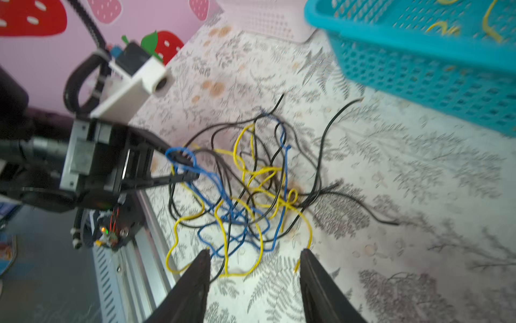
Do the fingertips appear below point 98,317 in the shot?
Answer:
No.
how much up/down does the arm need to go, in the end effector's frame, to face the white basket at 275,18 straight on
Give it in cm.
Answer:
Up by 14.3 cm.
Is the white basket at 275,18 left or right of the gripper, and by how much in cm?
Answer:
Right by 3.7 cm.
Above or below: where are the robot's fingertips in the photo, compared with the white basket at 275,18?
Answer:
Below.
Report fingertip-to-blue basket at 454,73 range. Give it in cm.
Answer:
20.7 cm.
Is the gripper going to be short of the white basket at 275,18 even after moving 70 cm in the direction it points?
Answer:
No.
